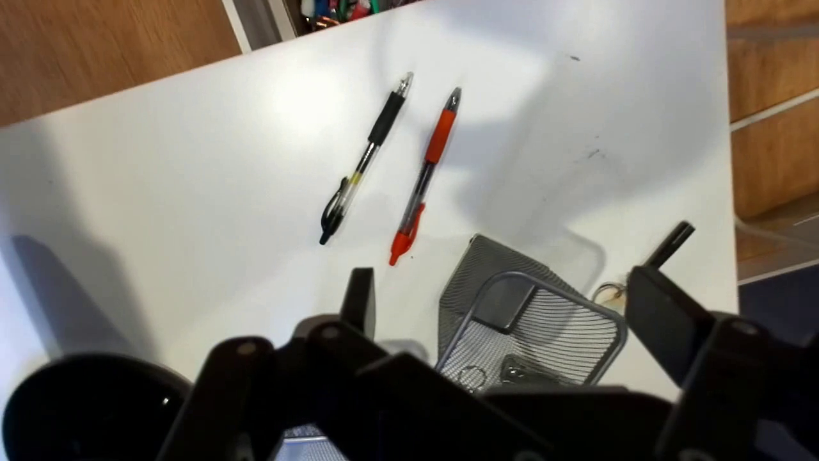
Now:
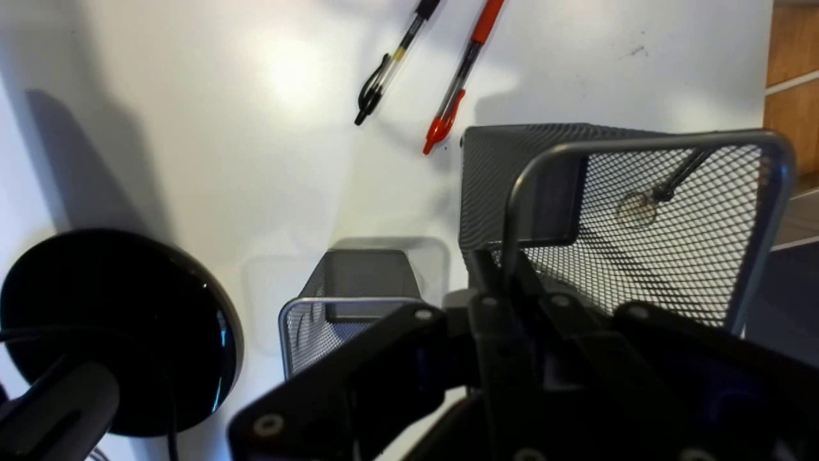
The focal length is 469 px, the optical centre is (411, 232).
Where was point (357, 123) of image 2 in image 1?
[322, 242]
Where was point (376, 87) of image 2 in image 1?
[337, 209]
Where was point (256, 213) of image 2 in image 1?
[234, 329]
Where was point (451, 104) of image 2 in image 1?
[412, 218]
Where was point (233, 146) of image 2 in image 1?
[206, 272]
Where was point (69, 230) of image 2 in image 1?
[60, 356]
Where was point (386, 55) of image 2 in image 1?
[344, 179]
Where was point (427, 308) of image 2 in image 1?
on the gripper
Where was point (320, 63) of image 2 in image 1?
[281, 190]
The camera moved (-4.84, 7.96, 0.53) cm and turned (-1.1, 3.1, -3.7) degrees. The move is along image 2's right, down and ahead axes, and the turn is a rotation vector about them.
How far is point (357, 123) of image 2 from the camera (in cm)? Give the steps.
Same point in image 1: (322, 242)
Lens distortion: small
Without the rotation = (322, 242) rotated by (1.1, -3.1, 3.7) degrees = (295, 226)
Disparity in y = 226 - 123 = 103 px
Pixels from centre = 226 - 232 = -6 px
Depth = (focal length × move down - pixels from centre × move ahead) / disparity = (469 × 7.96 - (-6) × 0.53) / 103 = (3733.24 - (-3.18)) / 103 = 3736.42 / 103 = 36.3 cm
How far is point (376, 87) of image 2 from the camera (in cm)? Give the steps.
Same point in image 1: (337, 209)
Lens distortion: small
Without the rotation = (337, 209) rotated by (1.1, -3.1, 3.7) degrees = (313, 194)
Disparity in y = 194 - 87 = 107 px
Pixels from centre = 194 - 232 = -38 px
Depth = (focal length × move down - pixels from centre × move ahead) / disparity = (469 × 7.96 - (-38) × 0.53) / 107 = (3733.24 - (-20.14)) / 107 = 3753.38 / 107 = 35.1 cm
